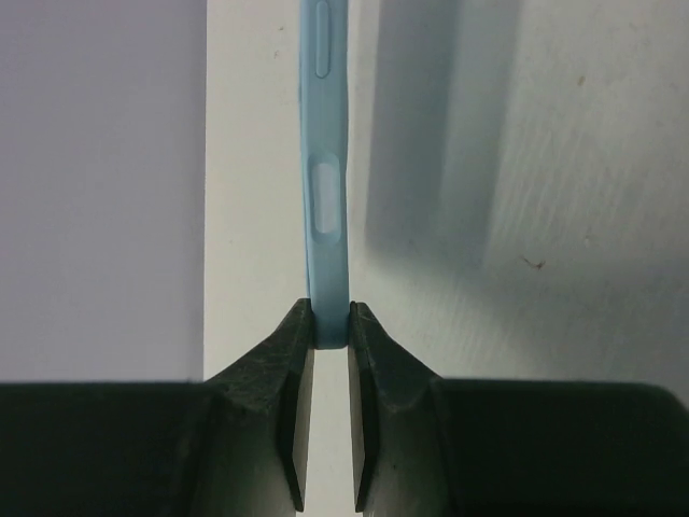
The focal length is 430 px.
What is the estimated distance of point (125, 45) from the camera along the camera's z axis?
0.391 m

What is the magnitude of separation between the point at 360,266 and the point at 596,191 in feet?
0.404

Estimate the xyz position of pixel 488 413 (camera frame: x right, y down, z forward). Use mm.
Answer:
(11, 12, 33)

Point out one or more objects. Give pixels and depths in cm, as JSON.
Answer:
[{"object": "case", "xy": [327, 162], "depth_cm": 11.5}]

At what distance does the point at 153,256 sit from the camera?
0.489 meters

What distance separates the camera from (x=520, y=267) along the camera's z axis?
0.141 meters

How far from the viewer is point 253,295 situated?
1.204 feet

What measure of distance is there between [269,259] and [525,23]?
239 mm

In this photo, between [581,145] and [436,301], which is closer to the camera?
[581,145]

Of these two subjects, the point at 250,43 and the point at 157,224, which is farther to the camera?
the point at 157,224

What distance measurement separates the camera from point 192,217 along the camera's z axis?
493 millimetres

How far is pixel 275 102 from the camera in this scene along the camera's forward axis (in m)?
0.295

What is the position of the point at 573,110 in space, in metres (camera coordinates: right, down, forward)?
(0.067, -0.042, 0.121)

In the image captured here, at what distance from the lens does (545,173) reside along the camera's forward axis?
13.0 centimetres

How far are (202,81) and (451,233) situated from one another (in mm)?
373

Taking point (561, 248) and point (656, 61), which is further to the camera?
point (561, 248)

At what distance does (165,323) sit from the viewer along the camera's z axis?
53.3cm
